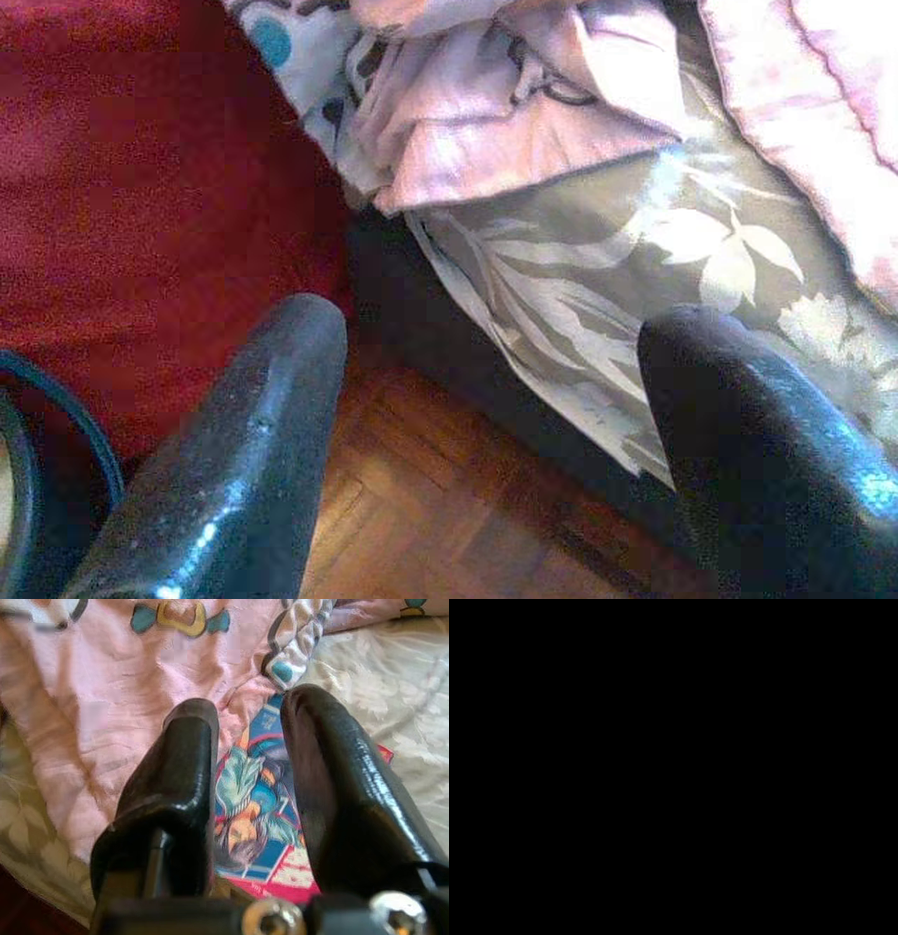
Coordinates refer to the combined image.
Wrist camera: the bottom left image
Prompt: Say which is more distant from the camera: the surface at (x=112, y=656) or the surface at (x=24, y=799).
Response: surface at (x=112, y=656)

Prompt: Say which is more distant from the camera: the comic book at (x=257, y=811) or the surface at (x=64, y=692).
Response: surface at (x=64, y=692)

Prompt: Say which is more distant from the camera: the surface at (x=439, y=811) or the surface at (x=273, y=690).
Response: surface at (x=273, y=690)

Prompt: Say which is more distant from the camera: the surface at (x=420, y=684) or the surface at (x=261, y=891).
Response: surface at (x=420, y=684)

